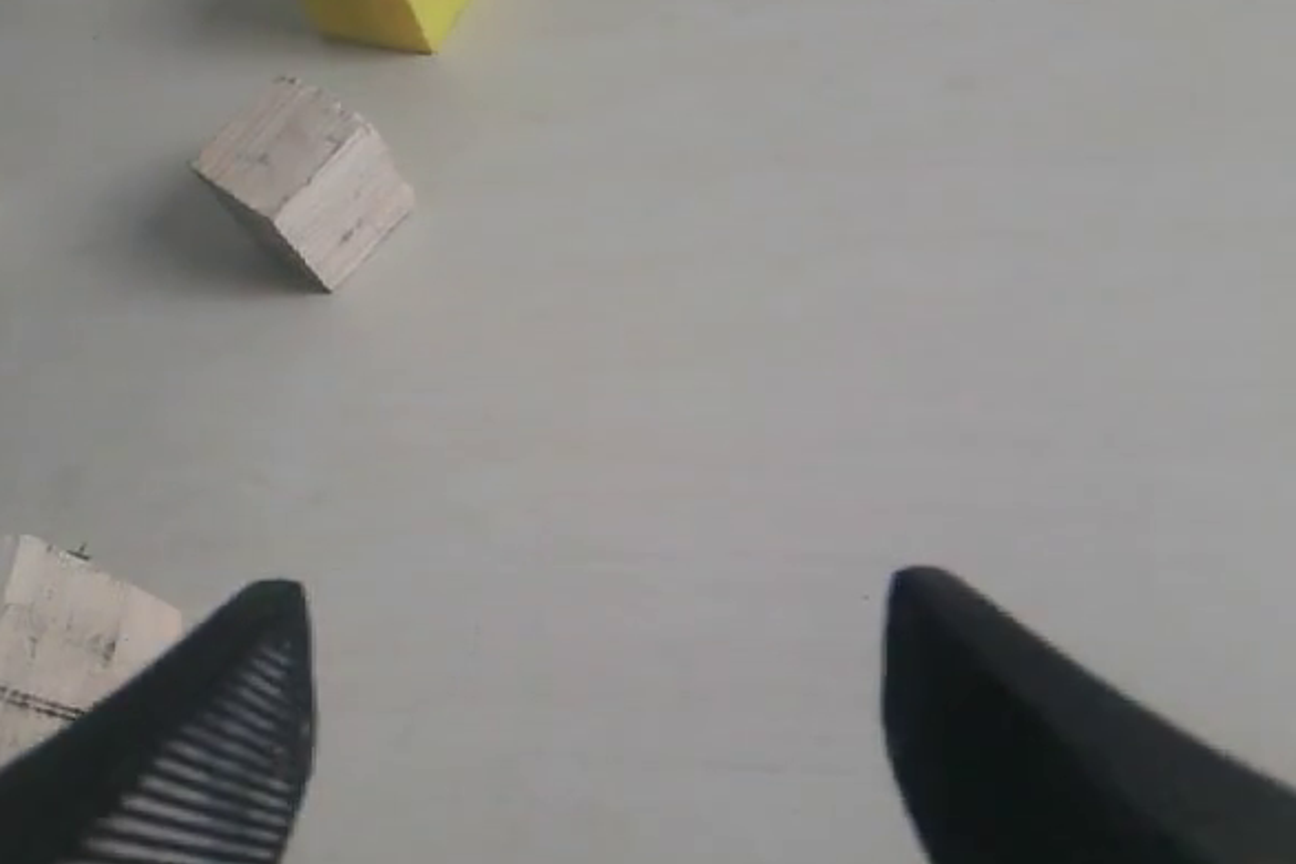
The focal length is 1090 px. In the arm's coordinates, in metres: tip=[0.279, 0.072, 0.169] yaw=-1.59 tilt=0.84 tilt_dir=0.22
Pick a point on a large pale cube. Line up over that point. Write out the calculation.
Large pale cube: at (34, 637)
Where the gripper would land: (764, 790)
Gap right in the image ≈ -0.184 m
Gap up in the image ≈ 0.035 m
Image right, in the arm's axes = (cos(yaw), sin(yaw)) = (cos(-1.59), sin(-1.59)) = (-0.019, -1.000)
Image up, in the arm's axes = (-sin(yaw), cos(yaw)) = (1.000, -0.019)
Move = gap right × image right + gap up × image up = -0.184 × (-0.019, -1.000) + 0.035 × (1.000, -0.019) = (0.038, 0.183) m
Goal = tip + move = (0.279, 0.072) + (0.038, 0.183) = (0.317, 0.255) m
Length of the move = √(0.038² + 0.183²) = 0.187 m
Lined up before the move (within 0.02 m)? 0.187 ≥ 0.02, so no
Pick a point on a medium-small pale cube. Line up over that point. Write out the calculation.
Medium-small pale cube: at (306, 182)
Where the gripper would land: (764, 790)
Gap right in the image ≈ -0.139 m
Gap up in the image ≈ 0.191 m
Image right, in the arm's axes = (cos(yaw), sin(yaw)) = (cos(-1.59), sin(-1.59)) = (-0.019, -1.000)
Image up, in the arm's axes = (-sin(yaw), cos(yaw)) = (1.000, -0.019)
Move = gap right × image right + gap up × image up = -0.139 × (-0.019, -1.000) + 0.191 × (1.000, -0.019) = (0.194, 0.135) m
Goal = tip + move = (0.279, 0.072) + (0.194, 0.135) = (0.473, 0.207) m
Length of the move = √(0.194² + 0.135²) = 0.236 m
Lined up before the move (within 0.02 m)? 0.236 ≥ 0.02, so no
